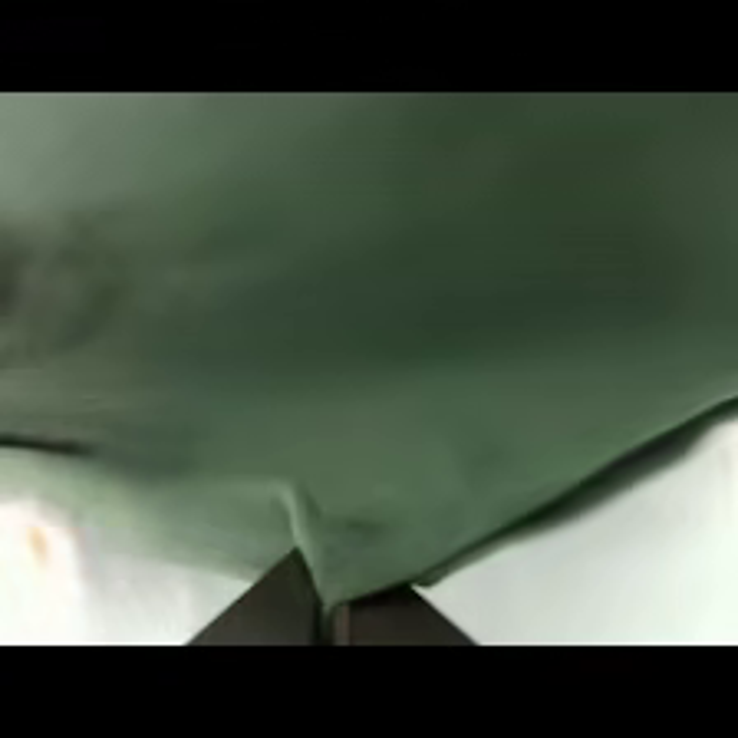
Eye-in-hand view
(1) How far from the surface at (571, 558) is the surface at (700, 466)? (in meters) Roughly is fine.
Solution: 0.07 m
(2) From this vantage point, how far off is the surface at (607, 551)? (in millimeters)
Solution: 321 mm
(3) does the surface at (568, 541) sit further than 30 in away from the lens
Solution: no
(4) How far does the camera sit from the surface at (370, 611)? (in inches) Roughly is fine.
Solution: 6 in
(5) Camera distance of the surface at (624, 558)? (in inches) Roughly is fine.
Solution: 12 in
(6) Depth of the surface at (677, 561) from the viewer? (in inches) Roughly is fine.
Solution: 12 in
